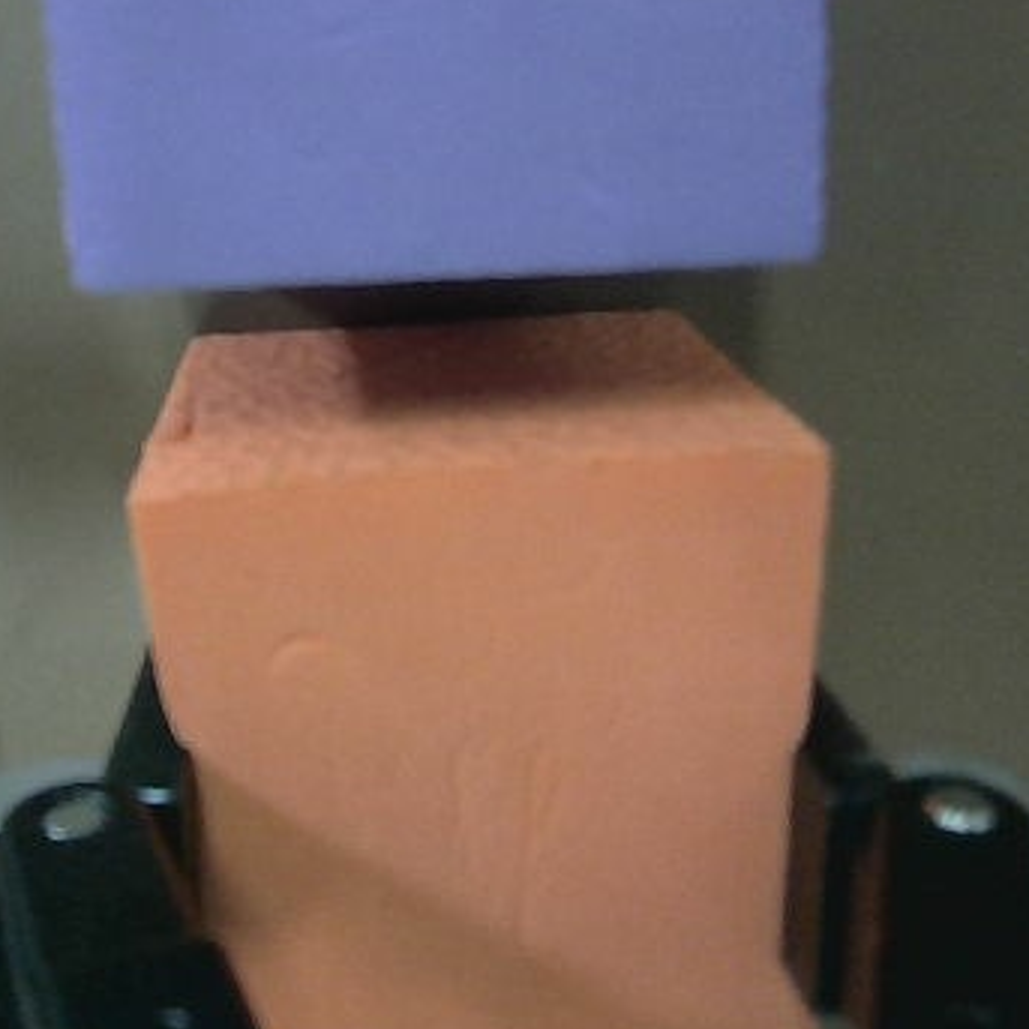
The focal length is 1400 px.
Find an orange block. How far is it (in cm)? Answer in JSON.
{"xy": [481, 577], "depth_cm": 11.5}
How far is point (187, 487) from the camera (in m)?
0.114
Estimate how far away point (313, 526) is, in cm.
11.4
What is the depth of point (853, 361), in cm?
17.7
